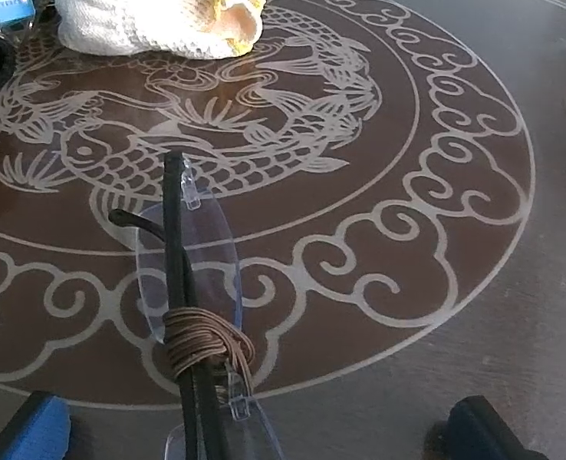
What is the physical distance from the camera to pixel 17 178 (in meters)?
0.173

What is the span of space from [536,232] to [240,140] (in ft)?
0.408

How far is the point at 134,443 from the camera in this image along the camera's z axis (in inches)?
4.34

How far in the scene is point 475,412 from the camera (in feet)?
0.324

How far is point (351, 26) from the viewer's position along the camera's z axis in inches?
10.59

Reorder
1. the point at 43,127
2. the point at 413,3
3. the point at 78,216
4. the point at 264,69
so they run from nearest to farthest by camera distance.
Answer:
the point at 78,216 < the point at 43,127 < the point at 264,69 < the point at 413,3

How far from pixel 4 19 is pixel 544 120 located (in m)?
0.276

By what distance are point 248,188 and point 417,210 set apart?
0.063m

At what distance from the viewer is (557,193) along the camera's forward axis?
0.601ft

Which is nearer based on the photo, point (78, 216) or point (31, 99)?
point (78, 216)

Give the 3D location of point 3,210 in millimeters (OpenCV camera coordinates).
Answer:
(-108, -9, 161)

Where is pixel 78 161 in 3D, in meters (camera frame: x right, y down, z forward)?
(-0.083, -0.029, 0.179)

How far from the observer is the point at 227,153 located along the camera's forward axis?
185 mm

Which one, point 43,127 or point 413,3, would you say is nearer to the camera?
point 43,127

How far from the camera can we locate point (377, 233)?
0.530ft

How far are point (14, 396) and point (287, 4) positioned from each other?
272mm

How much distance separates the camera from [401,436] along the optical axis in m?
0.115

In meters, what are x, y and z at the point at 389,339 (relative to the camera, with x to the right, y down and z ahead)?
(0.032, 0.032, 0.135)

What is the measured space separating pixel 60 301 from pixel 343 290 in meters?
0.090

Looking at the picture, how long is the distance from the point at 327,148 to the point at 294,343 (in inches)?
3.45

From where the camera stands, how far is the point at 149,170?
0.580ft

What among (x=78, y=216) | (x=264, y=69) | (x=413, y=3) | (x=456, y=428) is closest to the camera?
(x=456, y=428)
